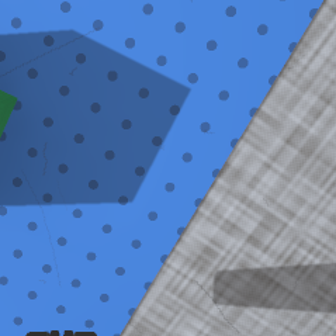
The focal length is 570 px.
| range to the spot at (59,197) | 157 millimeters. |
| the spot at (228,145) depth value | 159 millimeters. |
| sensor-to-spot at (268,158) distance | 161 millimeters. |
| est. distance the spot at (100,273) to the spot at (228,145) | 51 millimeters. |
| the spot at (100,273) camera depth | 162 millimeters. |
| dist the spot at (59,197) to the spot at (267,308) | 70 millimeters. |
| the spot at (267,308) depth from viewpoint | 171 millimeters. |
